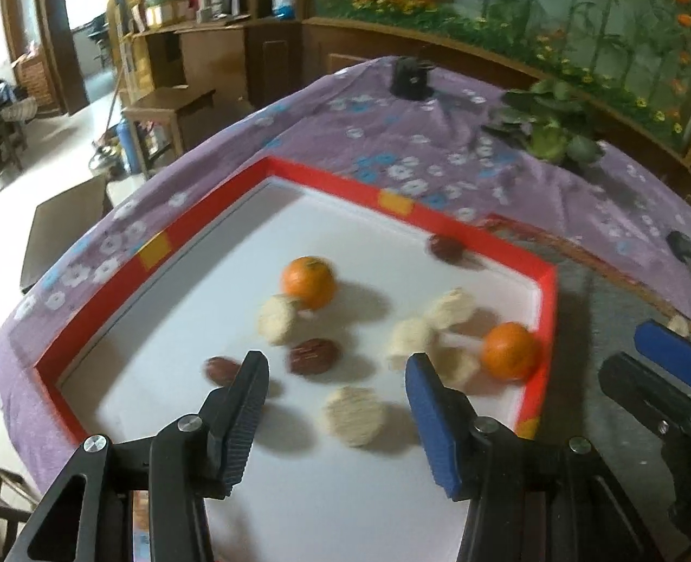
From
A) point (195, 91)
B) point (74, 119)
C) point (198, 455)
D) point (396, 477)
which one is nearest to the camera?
point (198, 455)

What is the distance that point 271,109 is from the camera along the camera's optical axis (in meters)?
0.386

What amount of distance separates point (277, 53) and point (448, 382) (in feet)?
4.987

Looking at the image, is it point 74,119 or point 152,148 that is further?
point 74,119

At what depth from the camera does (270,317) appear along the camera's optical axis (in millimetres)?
180

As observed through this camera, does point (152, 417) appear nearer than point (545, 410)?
Yes

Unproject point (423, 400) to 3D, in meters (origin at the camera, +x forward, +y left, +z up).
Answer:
(0.097, -0.024, -0.037)

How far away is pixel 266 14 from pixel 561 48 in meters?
1.263

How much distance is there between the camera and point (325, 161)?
1.091ft

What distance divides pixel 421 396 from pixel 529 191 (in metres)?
0.336

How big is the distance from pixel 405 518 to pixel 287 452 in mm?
69

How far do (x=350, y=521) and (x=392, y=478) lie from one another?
31 millimetres

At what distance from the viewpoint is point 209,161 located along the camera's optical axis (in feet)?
1.014

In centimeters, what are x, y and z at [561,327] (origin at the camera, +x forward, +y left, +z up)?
(21.8, -16.8, -3.6)

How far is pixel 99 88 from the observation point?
2.437m

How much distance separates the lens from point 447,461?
6.9 cm

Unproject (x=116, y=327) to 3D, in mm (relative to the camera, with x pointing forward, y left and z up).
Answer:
(190, 157, -32)

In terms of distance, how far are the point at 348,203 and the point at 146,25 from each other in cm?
191.2

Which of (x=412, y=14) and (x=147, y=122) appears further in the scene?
(x=147, y=122)

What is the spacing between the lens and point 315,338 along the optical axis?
0.593ft

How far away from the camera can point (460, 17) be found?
3.086 feet

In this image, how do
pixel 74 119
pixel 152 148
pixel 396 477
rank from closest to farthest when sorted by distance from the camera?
pixel 396 477 → pixel 152 148 → pixel 74 119

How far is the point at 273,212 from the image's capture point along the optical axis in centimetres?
27.0
